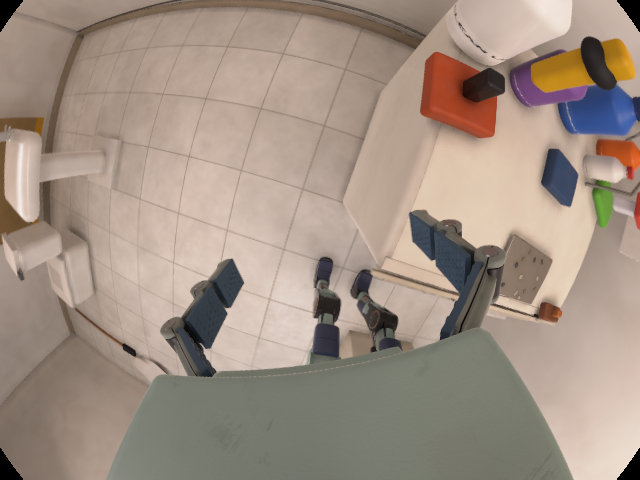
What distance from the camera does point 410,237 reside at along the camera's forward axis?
39.4 centimetres

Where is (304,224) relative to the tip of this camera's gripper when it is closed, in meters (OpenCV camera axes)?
(-0.086, -0.093, 1.094)

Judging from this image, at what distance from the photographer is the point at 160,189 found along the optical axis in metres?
1.205

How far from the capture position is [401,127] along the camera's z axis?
499 millimetres

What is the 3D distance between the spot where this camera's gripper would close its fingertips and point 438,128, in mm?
337

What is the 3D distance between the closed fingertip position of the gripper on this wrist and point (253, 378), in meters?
0.128

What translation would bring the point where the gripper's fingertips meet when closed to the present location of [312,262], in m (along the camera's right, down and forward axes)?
(-0.045, 0.123, 1.161)

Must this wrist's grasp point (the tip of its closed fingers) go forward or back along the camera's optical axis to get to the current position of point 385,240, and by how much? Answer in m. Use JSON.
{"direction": "forward", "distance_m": 0.245}

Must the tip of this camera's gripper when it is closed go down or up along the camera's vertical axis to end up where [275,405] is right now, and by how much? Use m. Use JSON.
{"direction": "down", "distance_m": 0.025}

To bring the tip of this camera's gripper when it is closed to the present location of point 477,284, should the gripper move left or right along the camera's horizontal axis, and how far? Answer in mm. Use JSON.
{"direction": "right", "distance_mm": 60}

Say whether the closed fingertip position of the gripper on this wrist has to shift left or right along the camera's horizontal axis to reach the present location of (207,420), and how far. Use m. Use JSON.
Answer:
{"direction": "left", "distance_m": 0.025}

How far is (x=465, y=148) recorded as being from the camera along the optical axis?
0.341 metres

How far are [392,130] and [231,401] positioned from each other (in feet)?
2.230

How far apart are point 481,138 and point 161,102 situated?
1640 millimetres

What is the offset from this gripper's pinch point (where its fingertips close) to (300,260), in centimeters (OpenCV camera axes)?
(-11.4, 11.1, 115.8)

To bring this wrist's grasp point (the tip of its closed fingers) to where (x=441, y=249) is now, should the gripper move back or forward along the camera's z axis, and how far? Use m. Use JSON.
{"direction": "back", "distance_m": 0.056}

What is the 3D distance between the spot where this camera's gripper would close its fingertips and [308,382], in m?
0.131

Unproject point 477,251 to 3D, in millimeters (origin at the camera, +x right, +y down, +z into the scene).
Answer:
(73, 5, 89)

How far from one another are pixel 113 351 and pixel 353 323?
287.2cm

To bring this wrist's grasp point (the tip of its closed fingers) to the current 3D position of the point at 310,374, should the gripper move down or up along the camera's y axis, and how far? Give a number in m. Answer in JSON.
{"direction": "down", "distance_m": 0.021}
